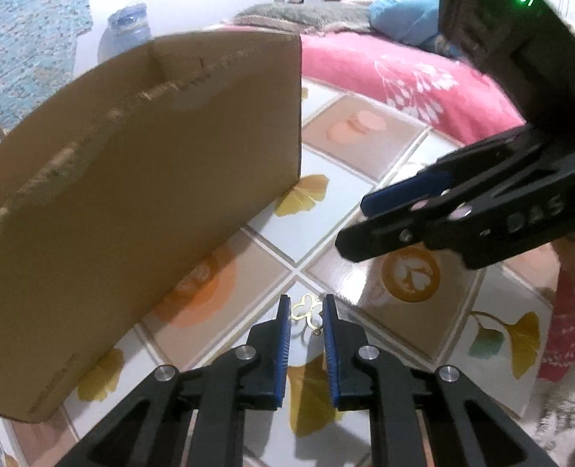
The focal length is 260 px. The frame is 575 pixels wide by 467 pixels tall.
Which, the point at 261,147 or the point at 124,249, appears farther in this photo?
the point at 261,147

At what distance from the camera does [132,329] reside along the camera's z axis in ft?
0.449

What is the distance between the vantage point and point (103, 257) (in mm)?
100

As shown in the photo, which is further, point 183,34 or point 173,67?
point 173,67

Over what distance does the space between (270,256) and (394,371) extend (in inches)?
4.39

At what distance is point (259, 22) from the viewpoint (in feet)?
1.630

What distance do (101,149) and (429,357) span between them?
0.595 ft

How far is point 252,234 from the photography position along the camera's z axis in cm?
17.6

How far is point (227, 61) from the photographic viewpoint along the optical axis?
0.096 meters

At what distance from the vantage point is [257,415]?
10.8 centimetres

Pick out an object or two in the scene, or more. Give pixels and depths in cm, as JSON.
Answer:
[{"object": "tile-patterned tabletop", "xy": [319, 231], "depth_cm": 17.5}, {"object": "small gold clover-shaped pendant", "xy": [307, 314], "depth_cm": 14.0}, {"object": "open cardboard box", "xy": [133, 205], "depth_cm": 10.2}]

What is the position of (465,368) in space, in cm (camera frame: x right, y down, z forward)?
(9.9, 7.7, 10.9)

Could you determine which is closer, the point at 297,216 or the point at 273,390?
the point at 273,390

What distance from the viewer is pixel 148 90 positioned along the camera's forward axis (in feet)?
0.798

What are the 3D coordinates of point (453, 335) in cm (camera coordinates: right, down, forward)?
(9.6, 5.9, 12.3)

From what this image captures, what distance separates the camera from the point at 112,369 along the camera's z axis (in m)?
0.120

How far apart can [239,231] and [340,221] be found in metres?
0.069

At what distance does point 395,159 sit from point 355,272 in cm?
11.4
